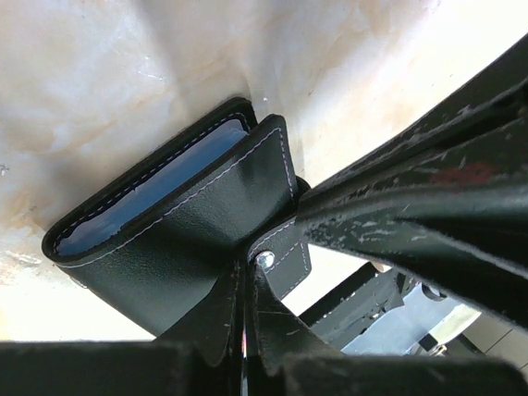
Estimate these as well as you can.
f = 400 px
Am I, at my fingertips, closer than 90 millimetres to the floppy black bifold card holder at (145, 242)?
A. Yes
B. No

A.

